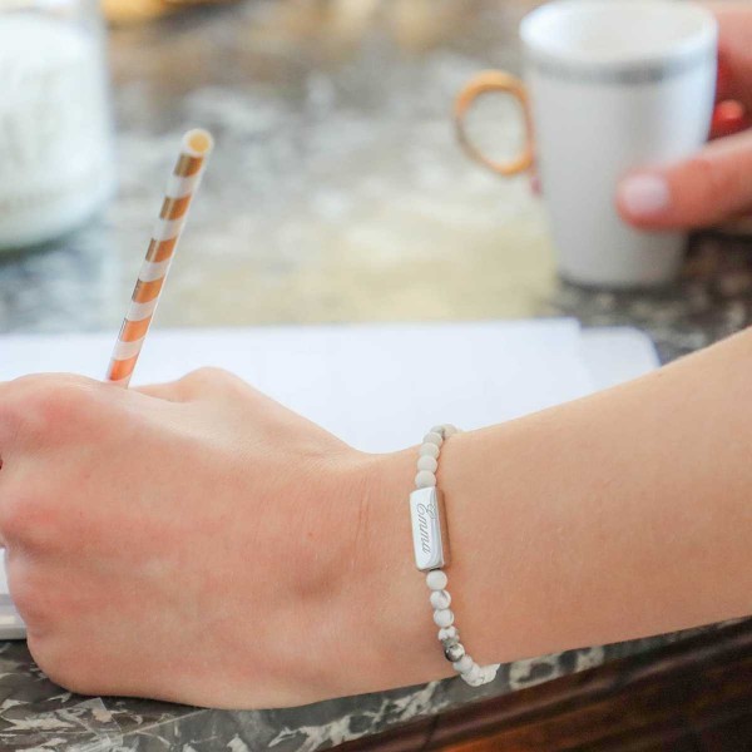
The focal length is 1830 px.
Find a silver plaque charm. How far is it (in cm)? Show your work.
Position in the image: (429, 529)
Edge pixels: (425, 489), (433, 568)
Span in pixels = √((433 − 425)² + (568 − 489)²) = 79 px
Actual span ≈ 1.9 cm
Distance from the camera = focal length × actual span ÷ span in pixels = 1830 × 1.9 ÷ 79 = 44.0 cm
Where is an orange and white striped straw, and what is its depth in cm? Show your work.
Position in the image: (159, 255)
Edge pixels: (117, 382), (199, 129)
Span in pixels = √((199 − 117)² + (382 − 129)²) = 266 px
Actual span ≈ 6.7 cm
Distance from the camera = focal length × actual span ÷ span in pixels = 1830 × 6.7 ÷ 266 = 46.1 cm
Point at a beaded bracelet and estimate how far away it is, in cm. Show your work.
Position in the image: (438, 555)
Edge pixels: (425, 435), (470, 686)
Span in pixels = √((470 − 425)² + (686 − 435)²) = 255 px
Actual span ≈ 6.3 cm
Distance from the camera = focal length × actual span ÷ span in pixels = 1830 × 6.3 ÷ 255 = 45.2 cm
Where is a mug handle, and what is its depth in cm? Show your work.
Position in the image: (468, 102)
Edge pixels: (481, 70), (508, 176)
Span in pixels = √((508 − 481)² + (176 − 70)²) = 109 px
Actual span ≈ 4.0 cm
Distance from the camera = focal length × actual span ÷ span in pixels = 1830 × 4.0 ÷ 109 = 67.2 cm
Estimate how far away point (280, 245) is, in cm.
68.2
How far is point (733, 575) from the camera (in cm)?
44.0
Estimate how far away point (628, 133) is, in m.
0.612
